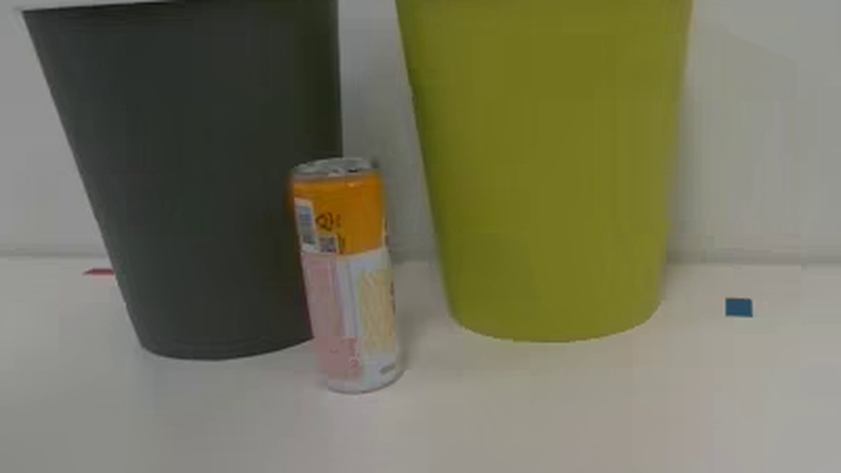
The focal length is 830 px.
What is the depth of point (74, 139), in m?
0.51
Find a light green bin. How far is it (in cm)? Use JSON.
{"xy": [547, 156], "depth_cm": 50.4}
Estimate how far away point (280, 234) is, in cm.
54.3
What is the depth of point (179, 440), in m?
0.46
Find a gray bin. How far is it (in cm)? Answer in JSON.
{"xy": [194, 171], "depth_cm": 50.2}
